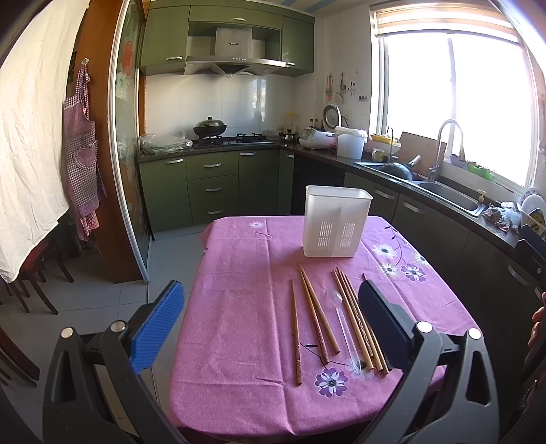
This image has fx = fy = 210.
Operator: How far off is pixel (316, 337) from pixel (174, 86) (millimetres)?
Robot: ~2362 millimetres.
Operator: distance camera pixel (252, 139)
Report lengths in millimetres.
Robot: ~1986 millimetres.
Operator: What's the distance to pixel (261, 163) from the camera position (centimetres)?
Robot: ~190.3 centimetres.
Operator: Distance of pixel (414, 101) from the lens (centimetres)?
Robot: ~116.2 centimetres.
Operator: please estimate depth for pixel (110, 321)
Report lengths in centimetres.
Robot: ~93.6 centimetres.
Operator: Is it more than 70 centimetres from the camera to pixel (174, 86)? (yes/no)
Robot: Yes.
